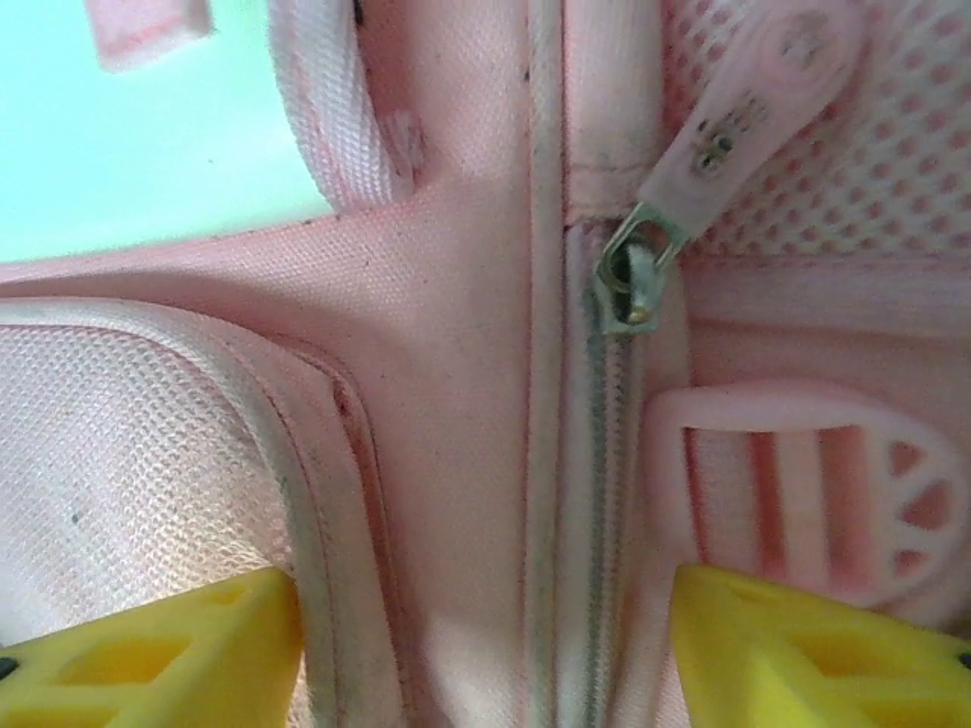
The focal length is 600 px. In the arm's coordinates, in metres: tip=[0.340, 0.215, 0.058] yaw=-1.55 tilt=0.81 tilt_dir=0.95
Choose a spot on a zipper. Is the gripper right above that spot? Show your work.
Zipper: at (607, 457)
Going straight down, the gripper lands at: (493, 594)
Error right in the picture: about 0.018 m
Error up in the picture: about 0.023 m
Picture right, in the arm's axes = (cos(yaw), sin(yaw)) = (cos(-1.55), sin(-1.55)) = (0.021, -1.000)
Picture up, in the arm's axes = (-sin(yaw), cos(yaw)) = (1.000, 0.021)
Move = error right * picture right + error up * picture up = 0.018 * (0.021, -1.000) + 0.023 * (1.000, 0.021) = (0.023, -0.018) m
Goal = tip + move = (0.340, 0.215) + (0.023, -0.018) = (0.363, 0.197) m
Length of the move = sqrt(0.023^2 + (-0.018)^2) = 0.029 m
Lined up (within 0.02 m)? 0.029 >= 0.02, so no
